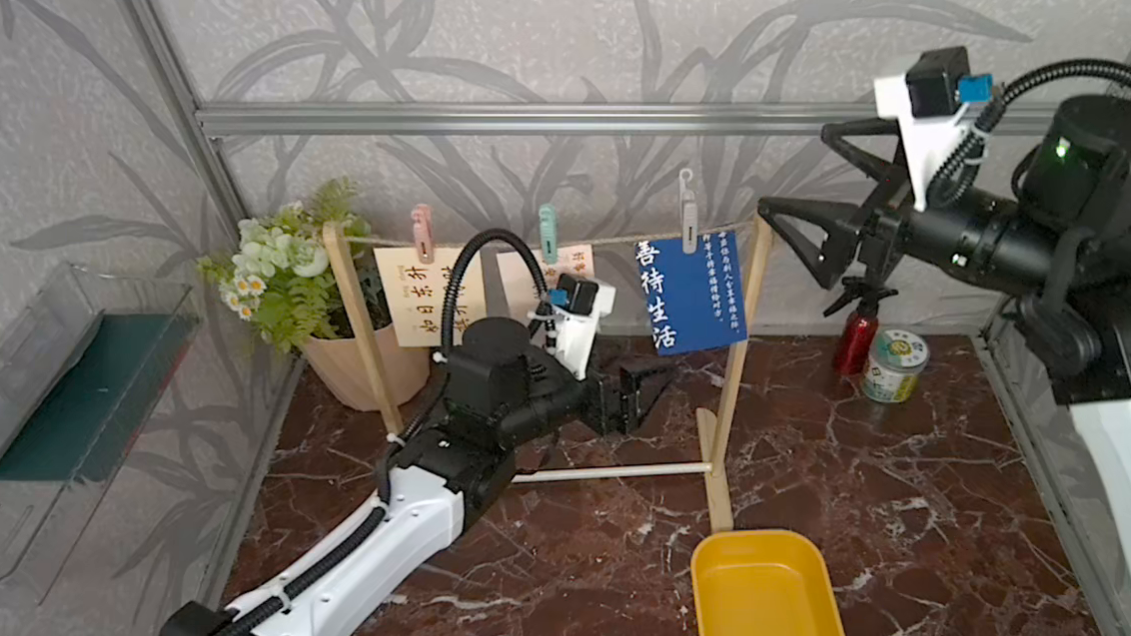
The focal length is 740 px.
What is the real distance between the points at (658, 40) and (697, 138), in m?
0.148
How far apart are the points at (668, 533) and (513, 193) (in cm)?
53.7
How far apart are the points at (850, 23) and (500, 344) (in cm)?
62.9
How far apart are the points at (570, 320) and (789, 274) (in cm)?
63.2
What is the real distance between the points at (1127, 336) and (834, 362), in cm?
78.2
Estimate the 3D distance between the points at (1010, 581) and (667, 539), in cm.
44.5
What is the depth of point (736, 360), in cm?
84.0
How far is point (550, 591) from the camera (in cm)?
94.3
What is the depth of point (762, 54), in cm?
92.1
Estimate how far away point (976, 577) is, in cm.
95.4
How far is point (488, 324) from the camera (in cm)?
62.6
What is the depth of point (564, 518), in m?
1.007
